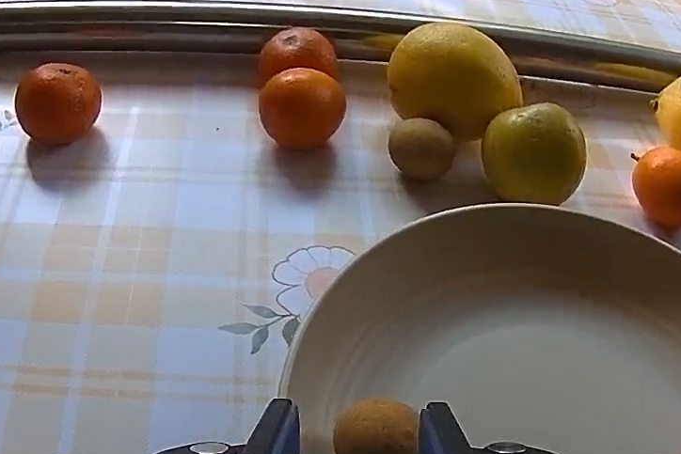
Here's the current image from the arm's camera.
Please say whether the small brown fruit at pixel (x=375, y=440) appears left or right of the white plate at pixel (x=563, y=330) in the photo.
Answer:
left
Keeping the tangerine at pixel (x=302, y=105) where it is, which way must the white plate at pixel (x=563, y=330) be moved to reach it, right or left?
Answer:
left
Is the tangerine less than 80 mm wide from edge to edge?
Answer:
Yes.
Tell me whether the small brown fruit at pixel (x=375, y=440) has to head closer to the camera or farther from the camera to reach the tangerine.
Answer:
farther
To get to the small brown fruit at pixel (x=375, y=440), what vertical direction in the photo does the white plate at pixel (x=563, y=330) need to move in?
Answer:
down
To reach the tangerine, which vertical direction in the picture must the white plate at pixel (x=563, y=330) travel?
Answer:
up
